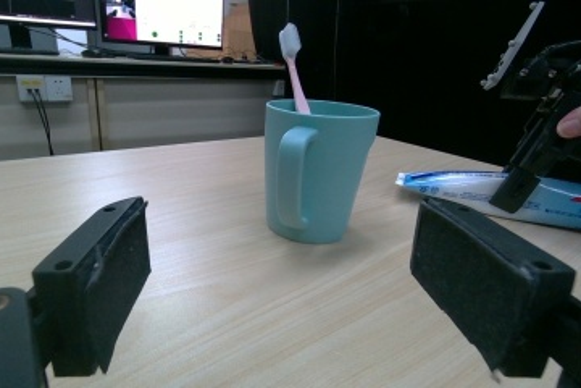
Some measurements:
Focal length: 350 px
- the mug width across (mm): 72
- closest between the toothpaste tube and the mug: mug
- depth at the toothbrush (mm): 307
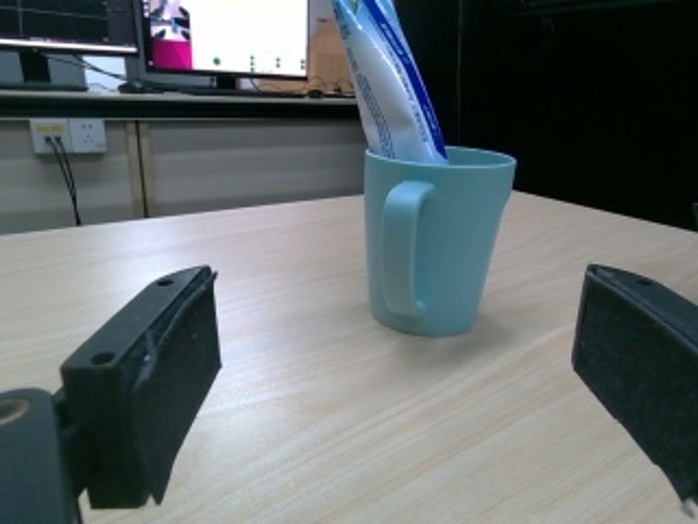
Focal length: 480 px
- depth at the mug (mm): 240
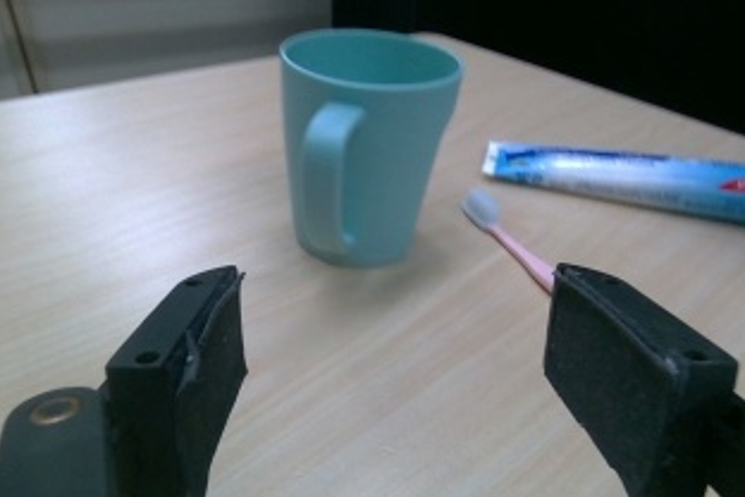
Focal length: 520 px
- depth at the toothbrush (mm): 326
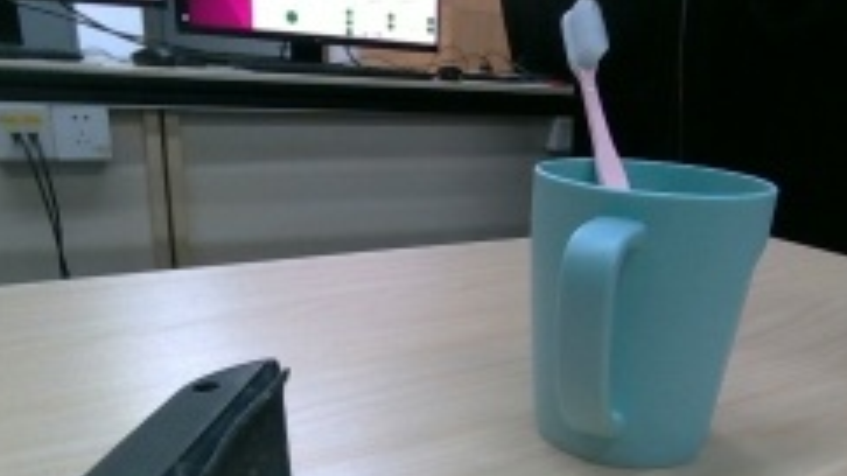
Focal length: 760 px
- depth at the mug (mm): 238
